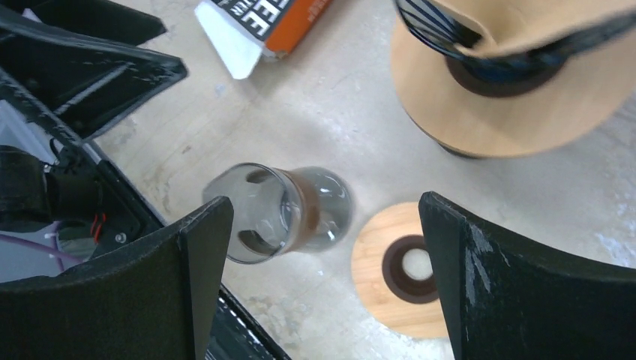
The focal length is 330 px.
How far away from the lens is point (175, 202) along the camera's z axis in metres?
0.419

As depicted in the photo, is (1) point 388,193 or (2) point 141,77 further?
(1) point 388,193

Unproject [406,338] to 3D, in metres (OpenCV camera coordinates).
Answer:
(0.080, 0.148, 0.311)

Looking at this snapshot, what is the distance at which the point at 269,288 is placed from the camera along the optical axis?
365mm

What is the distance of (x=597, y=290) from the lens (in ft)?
0.162

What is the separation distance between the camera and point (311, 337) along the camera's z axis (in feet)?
1.130

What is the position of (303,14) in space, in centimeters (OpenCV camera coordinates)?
(-2.1, -17.3, 33.0)

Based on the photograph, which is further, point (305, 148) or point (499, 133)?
point (305, 148)

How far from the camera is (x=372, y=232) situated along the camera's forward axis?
30.4 cm

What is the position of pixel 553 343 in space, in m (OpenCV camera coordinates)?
(0.043, 0.030, 0.060)

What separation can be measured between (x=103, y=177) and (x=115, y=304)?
0.476 m

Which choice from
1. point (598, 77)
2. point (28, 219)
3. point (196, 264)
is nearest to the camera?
point (196, 264)

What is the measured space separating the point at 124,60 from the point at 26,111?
58 mm

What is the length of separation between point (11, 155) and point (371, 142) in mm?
391

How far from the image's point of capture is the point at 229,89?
397mm

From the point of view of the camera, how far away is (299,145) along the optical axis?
1.184 feet

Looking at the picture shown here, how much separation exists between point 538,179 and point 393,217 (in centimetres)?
12.9

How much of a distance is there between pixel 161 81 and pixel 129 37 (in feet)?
0.325

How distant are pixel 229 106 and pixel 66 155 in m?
0.285

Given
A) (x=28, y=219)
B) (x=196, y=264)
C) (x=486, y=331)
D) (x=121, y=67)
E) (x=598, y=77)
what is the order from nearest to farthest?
1. (x=486, y=331)
2. (x=196, y=264)
3. (x=598, y=77)
4. (x=121, y=67)
5. (x=28, y=219)

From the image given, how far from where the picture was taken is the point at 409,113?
7.10 inches

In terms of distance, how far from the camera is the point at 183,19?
430 mm
